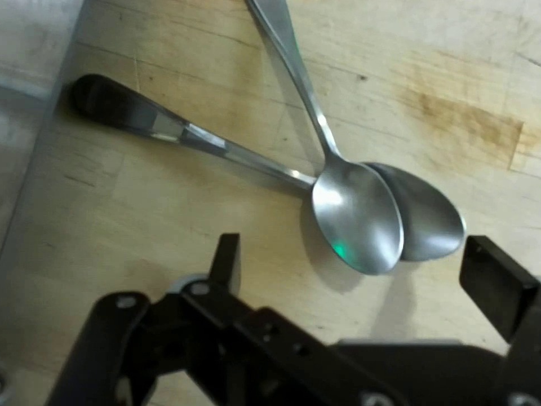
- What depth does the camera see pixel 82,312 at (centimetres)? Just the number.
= 21
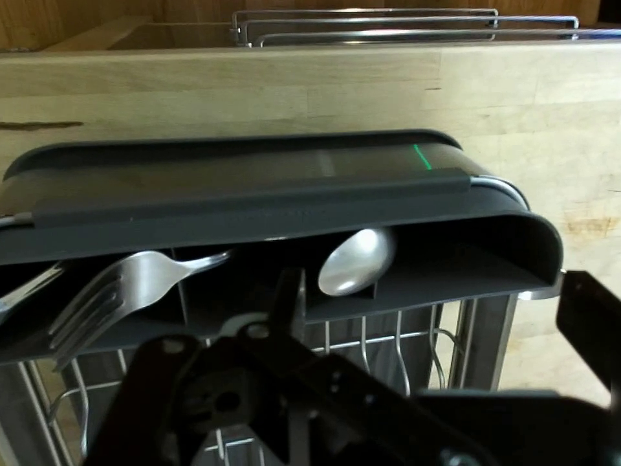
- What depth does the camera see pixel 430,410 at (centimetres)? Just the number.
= 9
